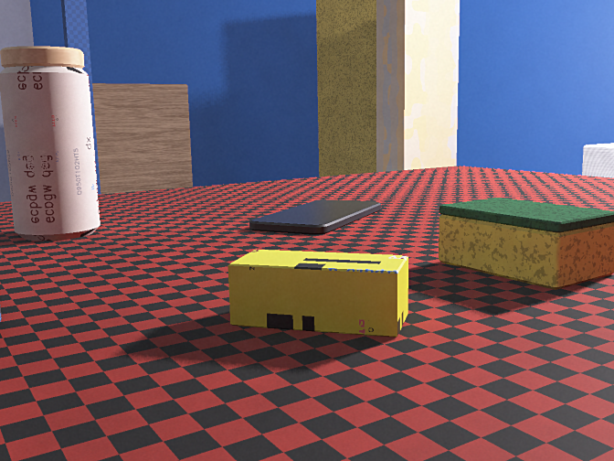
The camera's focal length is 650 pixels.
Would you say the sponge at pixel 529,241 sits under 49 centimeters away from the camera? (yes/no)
yes
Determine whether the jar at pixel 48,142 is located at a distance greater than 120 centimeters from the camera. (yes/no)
no
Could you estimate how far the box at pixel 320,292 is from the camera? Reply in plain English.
The photo places the box at pixel 320,292 at a depth of 29.5 centimeters.
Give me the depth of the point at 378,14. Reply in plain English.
Looking through the camera, the point at 378,14 is about 193.5 centimeters away.
